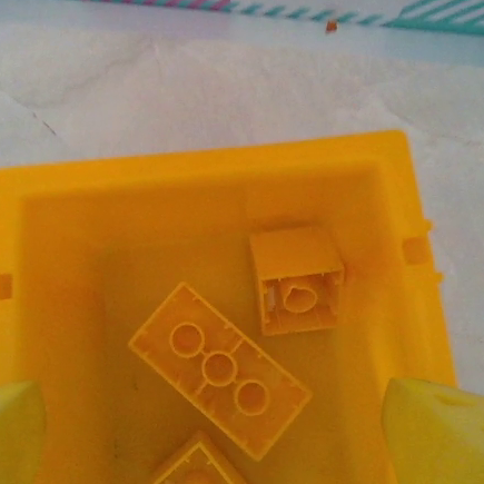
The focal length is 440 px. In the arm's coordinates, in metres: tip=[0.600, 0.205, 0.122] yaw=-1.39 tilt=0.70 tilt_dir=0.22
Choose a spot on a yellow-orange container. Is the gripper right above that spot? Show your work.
Yellow-orange container: at (95, 239)
Where the gripper would land: (217, 381)
Offset right in the picture ≈ -0.046 m
Offset up in the picture ≈ 0.052 m
Picture right, in the arm's axes = (cos(yaw), sin(yaw)) = (cos(-1.39), sin(-1.39)) = (0.180, -0.984)
Picture up, in the arm's axes = (-sin(yaw), cos(yaw)) = (0.984, 0.180)
Move = offset right * picture right + offset up * picture up = -0.046 * (0.180, -0.984) + 0.052 * (0.984, 0.180) = (0.043, 0.055) m
New position = tip + move = (0.600, 0.205) + (0.043, 0.055) = (0.643, 0.260) m
Distance to move = sqrt(0.043^2 + 0.055^2) = 0.070 m
Lined up (within 0.02 m)? 0.070 >= 0.02, so no
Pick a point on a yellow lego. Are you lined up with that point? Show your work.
Yellow lego: at (191, 345)
Where the gripper would land: (217, 381)
Offset right in the picture ≈ -0.009 m
Offset up in the picture ≈ 0.012 m
Picture right, in the arm's axes = (cos(yaw), sin(yaw)) = (cos(-1.39), sin(-1.39)) = (0.180, -0.984)
Picture up, in the arm's axes = (-sin(yaw), cos(yaw)) = (0.984, 0.180)
Move = offset right * picture right + offset up * picture up = -0.009 * (0.180, -0.984) + 0.012 * (0.984, 0.180) = (0.010, 0.011) m
New position = tip + move = (0.600, 0.205) + (0.010, 0.011) = (0.610, 0.216) m
Distance to move = sqrt(0.010^2 + 0.011^2) = 0.015 m
Lined up (within 0.02 m)? 0.015 < 0.02, so yes
